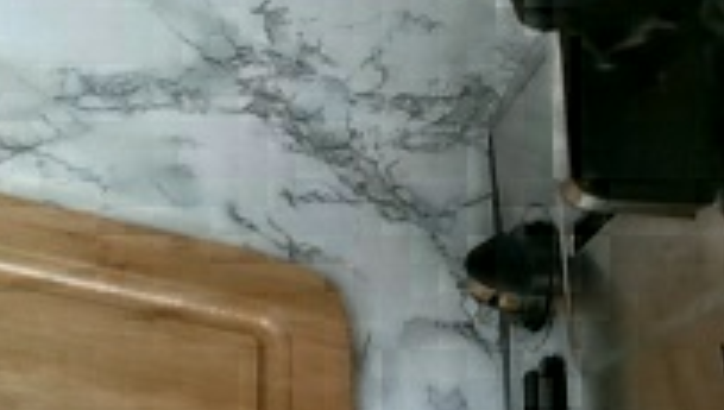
Q1. Give me the range from the camera to pixel (365, 205). A rough figure will do. Tell me briefly.
A1. About 0.34 meters from the camera.

Q2. distance pixel (704, 108) and pixel (94, 101)
A rough figure will do. Tell me briefly.
A2. About 0.21 meters apart.

Q3. So which is further, pixel (322, 172) or pixel (640, 401)? Tell me briefly.
A3. The farther one is pixel (322, 172).

Q4. What's the spatial distance between pixel (640, 401) and pixel (322, 172)? A rough figure will do. Tell me briefly.
A4. Approximately 0.15 meters.

